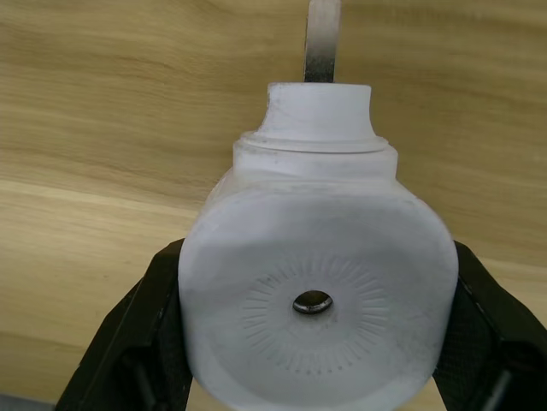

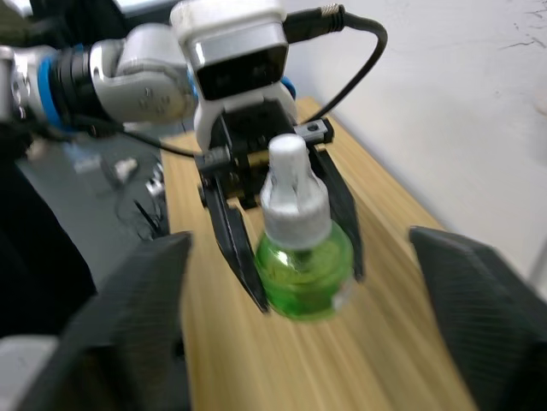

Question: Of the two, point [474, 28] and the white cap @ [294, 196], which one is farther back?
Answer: point [474, 28]

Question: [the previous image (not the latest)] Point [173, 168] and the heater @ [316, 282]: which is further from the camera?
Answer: point [173, 168]

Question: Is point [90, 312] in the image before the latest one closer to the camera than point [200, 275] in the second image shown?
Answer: yep

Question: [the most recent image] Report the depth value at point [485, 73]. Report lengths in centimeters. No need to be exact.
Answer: 31 centimetres

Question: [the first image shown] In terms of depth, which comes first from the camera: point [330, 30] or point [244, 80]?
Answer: point [330, 30]

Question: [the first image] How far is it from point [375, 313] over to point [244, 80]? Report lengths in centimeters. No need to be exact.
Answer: 9 centimetres

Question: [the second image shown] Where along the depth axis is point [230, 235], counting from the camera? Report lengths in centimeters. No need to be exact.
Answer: 17 centimetres

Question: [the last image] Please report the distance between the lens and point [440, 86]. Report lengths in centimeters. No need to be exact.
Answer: 37 centimetres

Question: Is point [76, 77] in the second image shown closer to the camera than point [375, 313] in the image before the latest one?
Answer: nope

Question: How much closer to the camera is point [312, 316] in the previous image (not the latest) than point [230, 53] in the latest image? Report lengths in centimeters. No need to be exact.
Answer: 6 centimetres

